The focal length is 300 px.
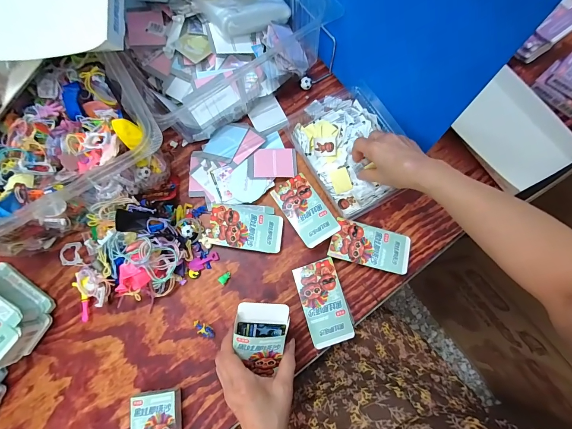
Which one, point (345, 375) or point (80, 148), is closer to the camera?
point (345, 375)

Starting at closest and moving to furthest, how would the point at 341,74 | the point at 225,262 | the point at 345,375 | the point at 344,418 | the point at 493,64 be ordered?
the point at 493,64, the point at 344,418, the point at 345,375, the point at 225,262, the point at 341,74

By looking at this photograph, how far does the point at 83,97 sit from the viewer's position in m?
0.528

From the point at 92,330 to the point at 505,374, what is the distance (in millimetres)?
1036

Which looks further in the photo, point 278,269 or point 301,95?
point 301,95

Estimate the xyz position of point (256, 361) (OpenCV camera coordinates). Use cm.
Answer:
(-3.9, 19.0, 38.5)

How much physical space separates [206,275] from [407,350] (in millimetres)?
342

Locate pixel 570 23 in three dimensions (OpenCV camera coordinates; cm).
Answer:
(51.8, -34.8, 54.0)

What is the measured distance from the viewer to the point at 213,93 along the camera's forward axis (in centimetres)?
53.4

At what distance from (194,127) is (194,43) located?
0.492 ft

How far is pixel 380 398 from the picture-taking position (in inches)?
14.44

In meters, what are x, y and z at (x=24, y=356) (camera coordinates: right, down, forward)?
(-0.421, 0.229, 0.478)

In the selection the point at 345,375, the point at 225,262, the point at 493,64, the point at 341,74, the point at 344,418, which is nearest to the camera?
the point at 493,64

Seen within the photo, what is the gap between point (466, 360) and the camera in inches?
39.15

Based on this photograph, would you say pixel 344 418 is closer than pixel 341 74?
Yes

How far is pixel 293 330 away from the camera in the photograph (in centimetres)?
46.8

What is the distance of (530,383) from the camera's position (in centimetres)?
75.5

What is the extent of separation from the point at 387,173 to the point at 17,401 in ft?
2.187

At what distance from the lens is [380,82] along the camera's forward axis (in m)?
0.491

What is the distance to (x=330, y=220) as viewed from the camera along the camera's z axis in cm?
48.3

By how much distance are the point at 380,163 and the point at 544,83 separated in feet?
1.288

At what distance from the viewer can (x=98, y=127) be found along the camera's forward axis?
1.713 feet

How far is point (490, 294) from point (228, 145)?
2.171 feet
